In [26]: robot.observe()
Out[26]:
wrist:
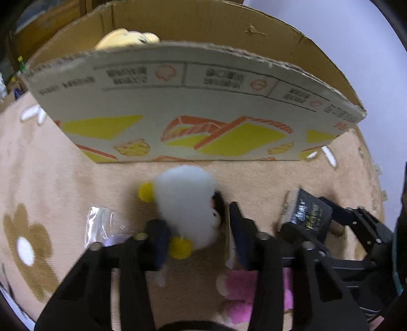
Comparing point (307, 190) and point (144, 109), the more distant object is point (307, 190).
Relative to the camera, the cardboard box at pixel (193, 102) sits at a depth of 7 centimetres.
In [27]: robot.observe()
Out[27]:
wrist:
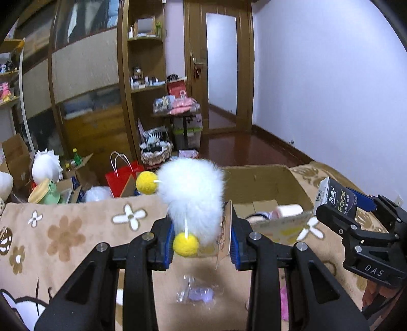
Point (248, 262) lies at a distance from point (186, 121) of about 125 centimetres.
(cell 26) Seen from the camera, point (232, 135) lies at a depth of 10 centimetres.
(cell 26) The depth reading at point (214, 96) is 6 centimetres.
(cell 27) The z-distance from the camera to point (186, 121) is 124 centimetres.
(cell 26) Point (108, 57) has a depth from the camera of 4 centimetres.
